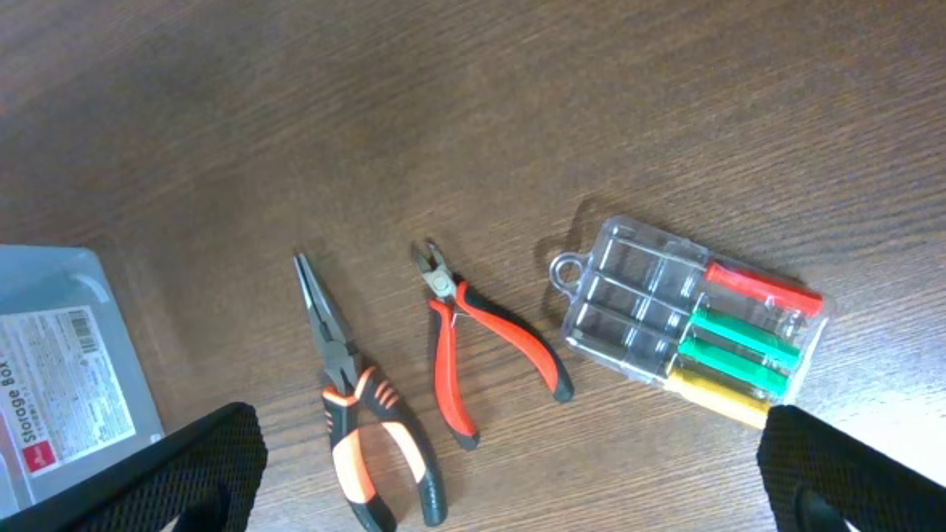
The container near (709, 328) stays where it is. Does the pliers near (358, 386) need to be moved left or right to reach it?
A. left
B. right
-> B. right
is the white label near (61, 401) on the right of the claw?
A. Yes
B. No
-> B. No
